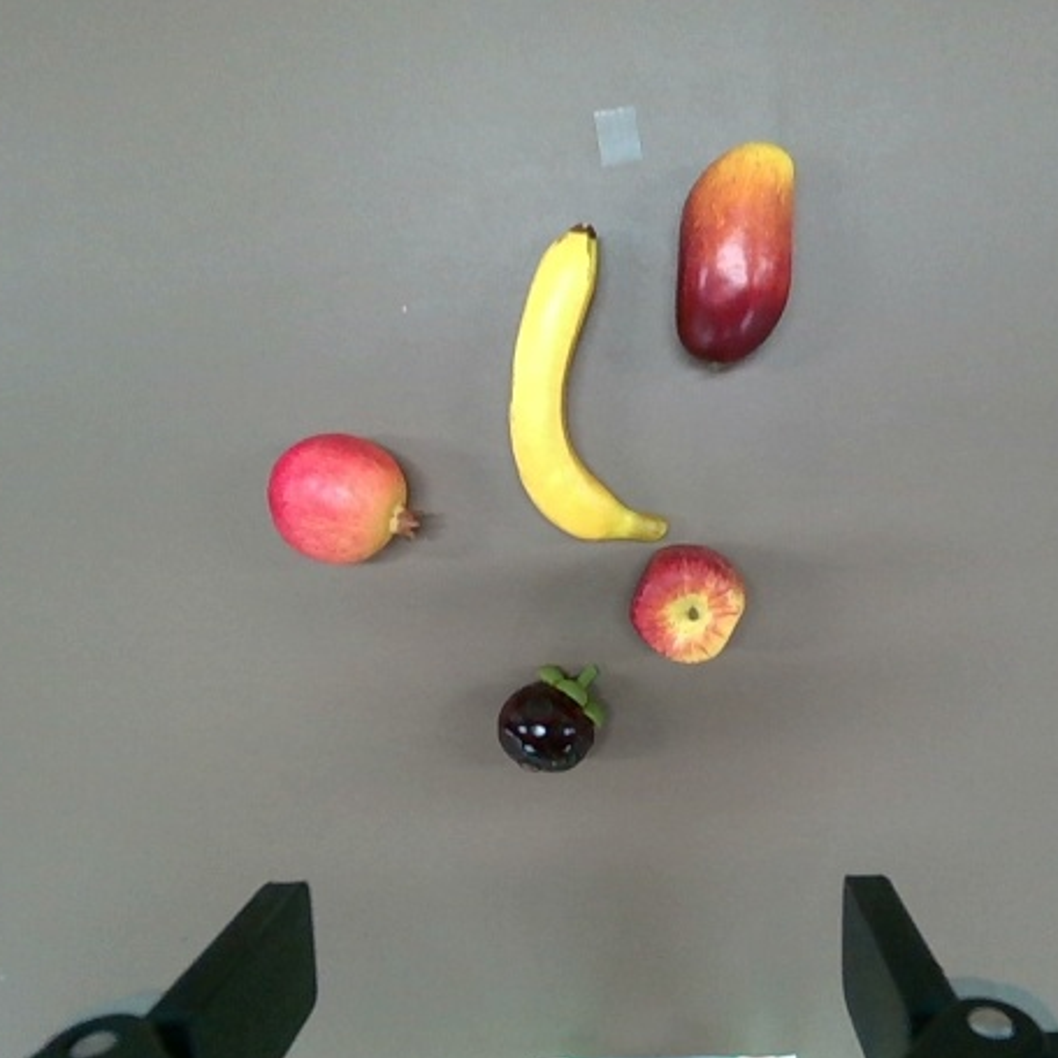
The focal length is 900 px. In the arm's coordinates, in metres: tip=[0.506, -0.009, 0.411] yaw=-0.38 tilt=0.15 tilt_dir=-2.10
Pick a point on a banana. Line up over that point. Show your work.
Banana: pixel (553, 386)
Spot straight below the gripper: (638, 500)
Offset right in the image: about -0.047 m
Offset up in the image: about 0.074 m
Image right, in the arm's axes = (cos(yaw), sin(yaw)) = (cos(-0.38), sin(-0.38)) = (0.929, -0.371)
Image up, in the arm's axes = (-sin(yaw), cos(yaw)) = (0.371, 0.929)
Move = offset right * image right + offset up * image up = -0.047 * (0.929, -0.371) + 0.074 * (0.371, 0.929) = (-0.016, 0.086) m
Goal = tip + move = (0.506, -0.009) + (-0.016, 0.086) = (0.490, 0.077) m
Distance to move = sqrt((-0.016)^2 + 0.086^2) = 0.087 m
Lined up already (within 0.02 m)? 0.087 >= 0.02, so no
